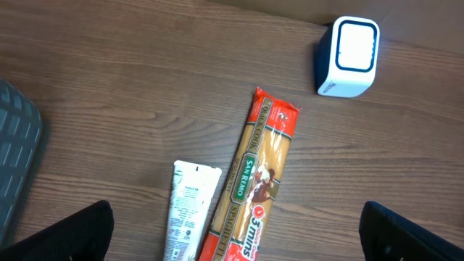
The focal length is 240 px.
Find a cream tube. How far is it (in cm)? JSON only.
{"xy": [196, 177], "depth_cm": 36.9}
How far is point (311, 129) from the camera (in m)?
0.438
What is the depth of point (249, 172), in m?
0.356
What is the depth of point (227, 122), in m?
0.418
